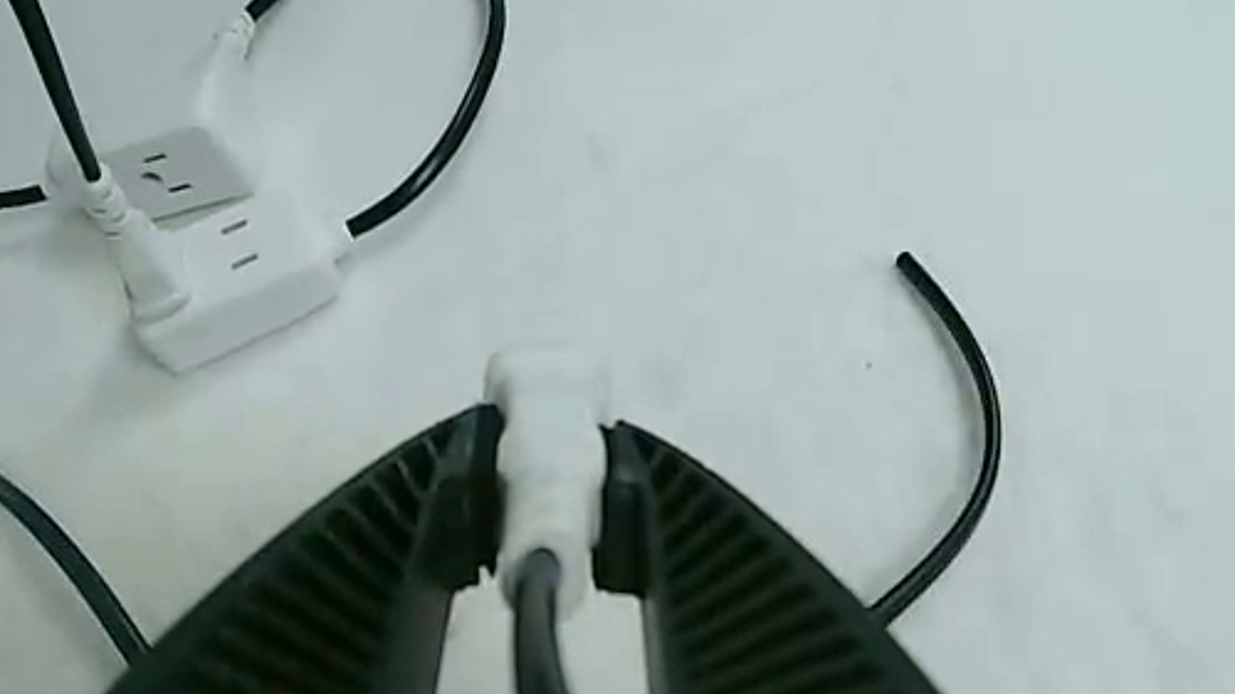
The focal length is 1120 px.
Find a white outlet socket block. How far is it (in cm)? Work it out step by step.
Pixel: (260, 260)
Endpoints: (210, 214), (266, 335)
Apparent span = sqrt((266 - 210)**2 + (335 - 214)**2) = 133 px
Physical span ~ 3.4 cm
Depth = focal length * physical span / apparent span = 1120 * 3.4 / 133 = 28.6 cm
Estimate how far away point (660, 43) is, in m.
0.309
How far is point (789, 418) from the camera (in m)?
0.243
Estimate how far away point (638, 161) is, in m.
0.289
